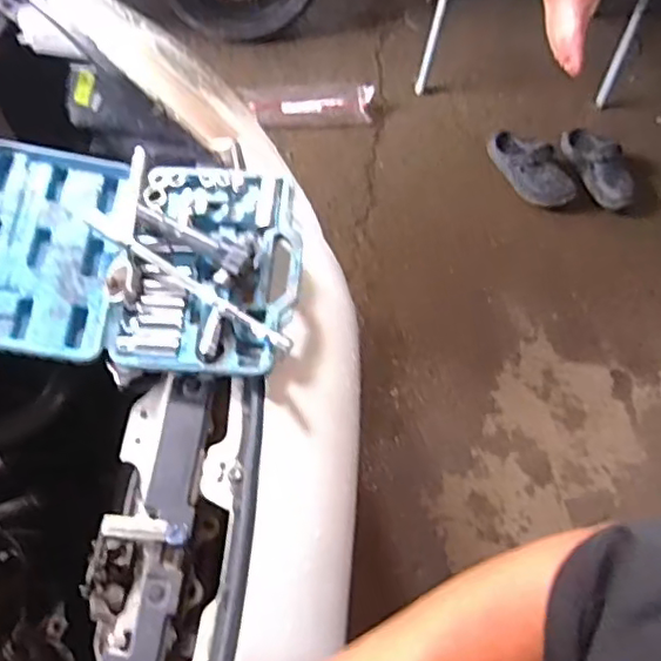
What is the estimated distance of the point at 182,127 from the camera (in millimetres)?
844

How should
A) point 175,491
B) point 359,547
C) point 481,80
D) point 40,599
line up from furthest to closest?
1. point 481,80
2. point 359,547
3. point 40,599
4. point 175,491

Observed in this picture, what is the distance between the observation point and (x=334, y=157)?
190.1 centimetres

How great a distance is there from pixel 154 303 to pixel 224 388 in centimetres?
12.1

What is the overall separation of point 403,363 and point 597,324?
0.502m

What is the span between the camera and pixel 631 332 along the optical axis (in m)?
1.678

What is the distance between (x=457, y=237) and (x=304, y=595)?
4.161 feet

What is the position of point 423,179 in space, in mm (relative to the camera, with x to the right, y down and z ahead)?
(251, -414, 1872)

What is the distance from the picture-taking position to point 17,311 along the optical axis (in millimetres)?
692

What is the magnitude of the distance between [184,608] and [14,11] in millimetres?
769

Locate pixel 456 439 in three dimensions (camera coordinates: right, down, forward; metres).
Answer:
(0.280, 0.246, 1.503)

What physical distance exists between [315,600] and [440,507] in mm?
829

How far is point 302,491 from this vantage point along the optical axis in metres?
0.672

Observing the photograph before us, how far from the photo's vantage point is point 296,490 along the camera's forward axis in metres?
0.667

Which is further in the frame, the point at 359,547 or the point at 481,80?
the point at 481,80

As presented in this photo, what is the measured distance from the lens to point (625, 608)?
1.021 ft

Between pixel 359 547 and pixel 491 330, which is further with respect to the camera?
pixel 491 330

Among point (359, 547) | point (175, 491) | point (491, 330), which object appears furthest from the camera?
point (491, 330)

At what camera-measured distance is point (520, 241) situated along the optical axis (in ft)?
5.626

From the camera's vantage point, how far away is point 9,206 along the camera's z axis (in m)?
0.736

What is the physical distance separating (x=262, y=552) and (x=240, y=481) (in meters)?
0.070

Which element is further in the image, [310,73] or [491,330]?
[310,73]

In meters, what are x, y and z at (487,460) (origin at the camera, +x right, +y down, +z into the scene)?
(0.347, 0.290, 1.490)
